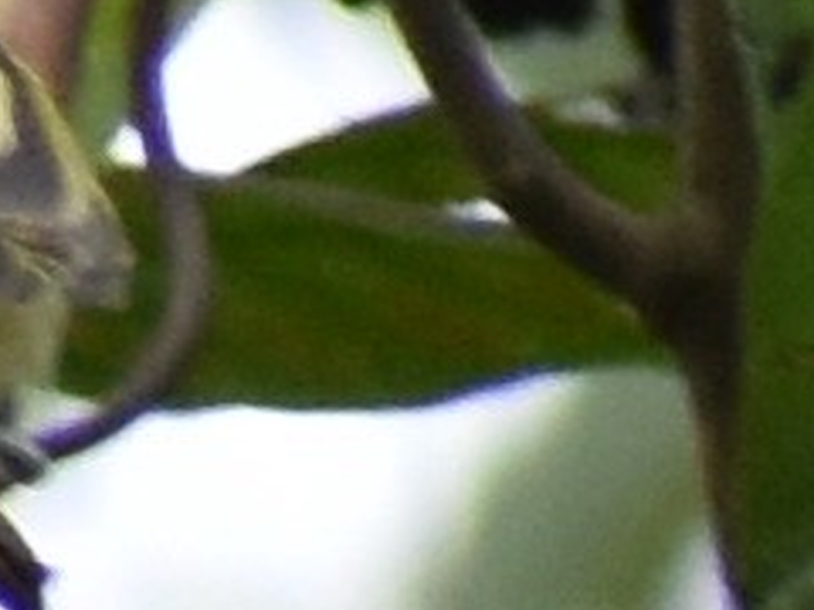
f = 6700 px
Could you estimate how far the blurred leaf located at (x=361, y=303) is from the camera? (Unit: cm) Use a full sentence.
The camera sees the blurred leaf located at (x=361, y=303) at a depth of 51.0 centimeters.
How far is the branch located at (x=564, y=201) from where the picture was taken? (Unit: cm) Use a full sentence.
The estimated depth of the branch located at (x=564, y=201) from the camera is 47.6 centimeters.
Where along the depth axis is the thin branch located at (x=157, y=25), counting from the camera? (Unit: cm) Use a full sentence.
The range from the camera to the thin branch located at (x=157, y=25) is 42.5 centimeters.
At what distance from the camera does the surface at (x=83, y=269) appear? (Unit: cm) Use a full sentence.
By my estimate, the surface at (x=83, y=269) is 43.4 centimeters from the camera.
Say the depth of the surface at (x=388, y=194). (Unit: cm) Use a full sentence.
The depth of the surface at (x=388, y=194) is 52.5 centimeters.
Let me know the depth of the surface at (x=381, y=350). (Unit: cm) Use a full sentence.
The picture puts the surface at (x=381, y=350) at a depth of 51.4 centimeters.
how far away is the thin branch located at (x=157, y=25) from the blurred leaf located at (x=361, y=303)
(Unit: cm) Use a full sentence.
Going straight from the blurred leaf located at (x=361, y=303) to the thin branch located at (x=157, y=25) covers 8.9 centimeters.
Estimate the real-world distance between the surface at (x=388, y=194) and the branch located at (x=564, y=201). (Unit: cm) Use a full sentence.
The actual distance between the surface at (x=388, y=194) and the branch located at (x=564, y=201) is close to 5.0 centimeters.
